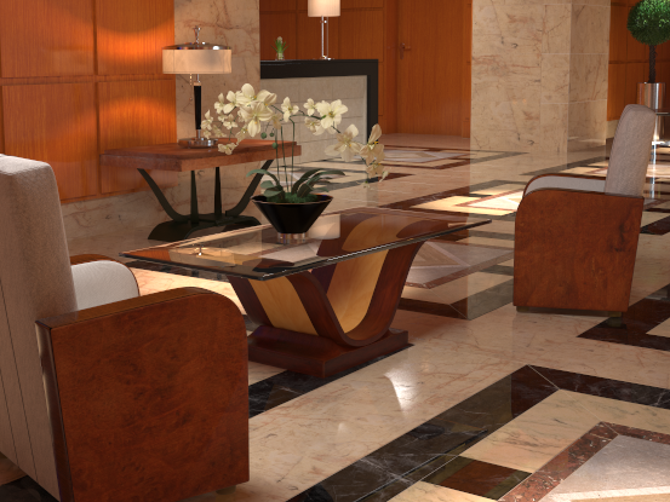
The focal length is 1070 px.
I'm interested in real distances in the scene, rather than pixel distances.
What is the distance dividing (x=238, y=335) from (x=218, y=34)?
5.57 meters

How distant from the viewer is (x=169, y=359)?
2.79m

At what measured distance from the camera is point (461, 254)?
21.6ft

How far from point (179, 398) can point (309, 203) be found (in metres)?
1.48

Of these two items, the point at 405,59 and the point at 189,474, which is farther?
the point at 405,59

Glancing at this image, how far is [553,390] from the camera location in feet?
13.1

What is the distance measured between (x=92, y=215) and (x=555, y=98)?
752 cm

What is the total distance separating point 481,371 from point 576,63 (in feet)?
31.7

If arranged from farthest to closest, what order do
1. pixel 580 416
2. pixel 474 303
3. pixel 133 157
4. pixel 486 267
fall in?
pixel 133 157, pixel 486 267, pixel 474 303, pixel 580 416

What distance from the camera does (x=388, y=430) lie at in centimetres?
355

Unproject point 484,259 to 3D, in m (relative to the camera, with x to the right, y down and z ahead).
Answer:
(0.88, 0.05, 6.44)

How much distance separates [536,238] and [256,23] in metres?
4.18

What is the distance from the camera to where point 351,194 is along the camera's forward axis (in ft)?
30.8

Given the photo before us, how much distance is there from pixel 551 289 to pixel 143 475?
2739 millimetres

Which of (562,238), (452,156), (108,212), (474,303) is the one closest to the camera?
(562,238)

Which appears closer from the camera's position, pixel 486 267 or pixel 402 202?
pixel 486 267

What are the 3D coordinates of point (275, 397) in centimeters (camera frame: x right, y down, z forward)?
(-21, 53, 388)

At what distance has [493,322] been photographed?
16.3ft

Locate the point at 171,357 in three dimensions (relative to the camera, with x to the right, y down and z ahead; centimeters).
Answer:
(-43, 28, 279)

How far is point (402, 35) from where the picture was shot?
16.1m

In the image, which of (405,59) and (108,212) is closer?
(108,212)

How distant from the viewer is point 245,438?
9.77 feet

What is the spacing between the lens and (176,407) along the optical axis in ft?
9.27
